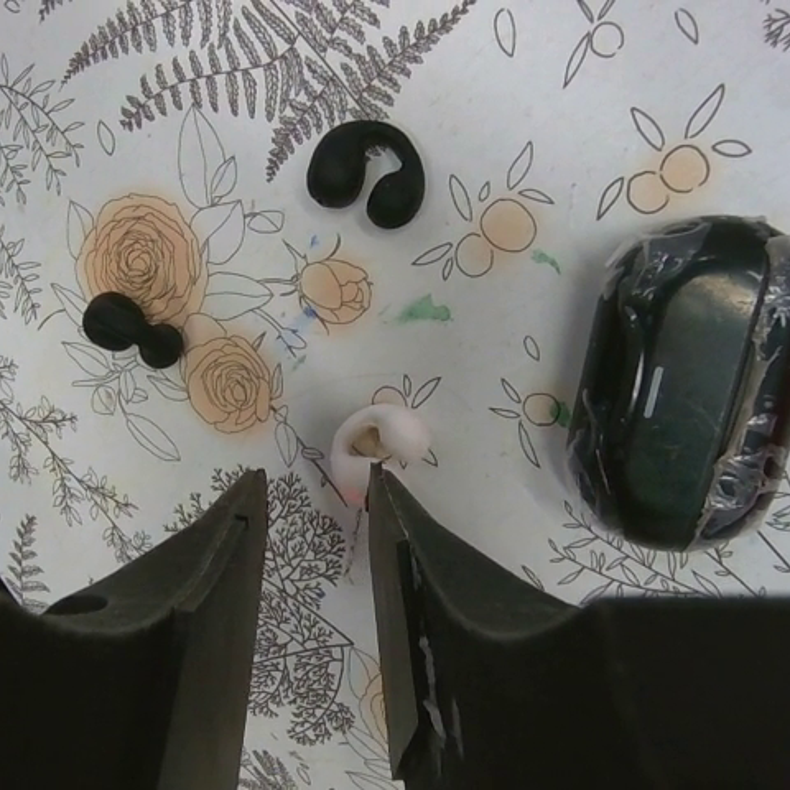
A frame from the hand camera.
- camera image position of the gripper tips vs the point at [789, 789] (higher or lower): higher
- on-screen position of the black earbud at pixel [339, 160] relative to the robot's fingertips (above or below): above
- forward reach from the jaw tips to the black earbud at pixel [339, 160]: 5.3 centimetres
